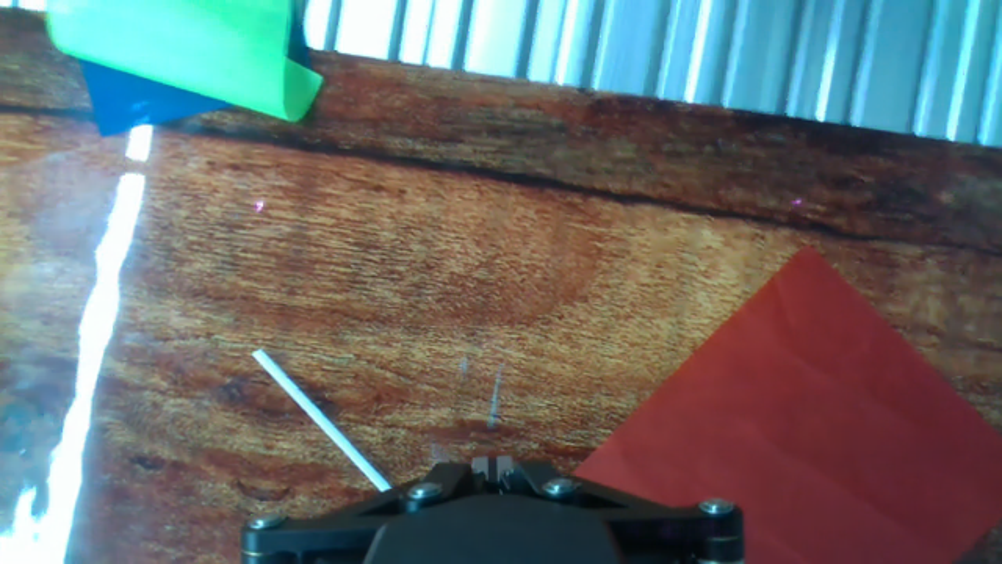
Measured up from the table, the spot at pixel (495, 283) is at 0.0 cm.
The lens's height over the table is 35.8 cm.
